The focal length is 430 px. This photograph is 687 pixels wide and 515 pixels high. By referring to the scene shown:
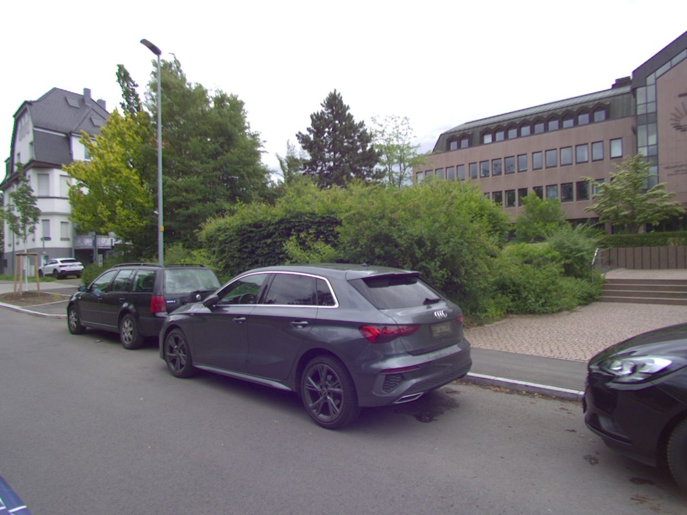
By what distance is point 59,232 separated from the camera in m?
35.1

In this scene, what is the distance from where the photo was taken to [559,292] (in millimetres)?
10176

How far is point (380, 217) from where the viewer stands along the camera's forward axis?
29.0 ft

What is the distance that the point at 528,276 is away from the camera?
32.7 ft

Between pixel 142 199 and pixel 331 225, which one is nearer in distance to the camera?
pixel 331 225

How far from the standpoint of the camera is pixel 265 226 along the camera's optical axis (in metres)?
11.4

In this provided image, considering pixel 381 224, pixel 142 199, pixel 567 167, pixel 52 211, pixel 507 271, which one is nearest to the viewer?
pixel 381 224

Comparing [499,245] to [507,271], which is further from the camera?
[507,271]

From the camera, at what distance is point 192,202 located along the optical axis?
1900 centimetres

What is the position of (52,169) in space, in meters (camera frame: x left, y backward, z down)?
(23.79, -34.47, -6.98)

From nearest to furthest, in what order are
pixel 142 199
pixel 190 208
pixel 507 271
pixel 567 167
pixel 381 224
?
pixel 381 224 < pixel 507 271 < pixel 190 208 < pixel 142 199 < pixel 567 167

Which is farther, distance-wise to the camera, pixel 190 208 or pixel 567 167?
pixel 567 167

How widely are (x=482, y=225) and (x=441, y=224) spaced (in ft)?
2.91

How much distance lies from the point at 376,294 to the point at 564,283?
819 centimetres

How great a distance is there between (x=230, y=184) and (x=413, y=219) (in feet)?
50.7

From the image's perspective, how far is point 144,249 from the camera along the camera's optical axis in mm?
20629

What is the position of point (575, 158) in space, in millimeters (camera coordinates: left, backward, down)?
(-23262, -44486, -9654)

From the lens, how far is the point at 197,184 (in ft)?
62.4

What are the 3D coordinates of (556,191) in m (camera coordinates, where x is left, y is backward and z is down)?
(-24.29, -50.47, -7.33)

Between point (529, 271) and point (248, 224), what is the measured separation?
23.9 ft

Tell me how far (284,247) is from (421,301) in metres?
7.48

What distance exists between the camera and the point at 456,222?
8768 millimetres

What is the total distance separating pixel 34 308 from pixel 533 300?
14.6 meters
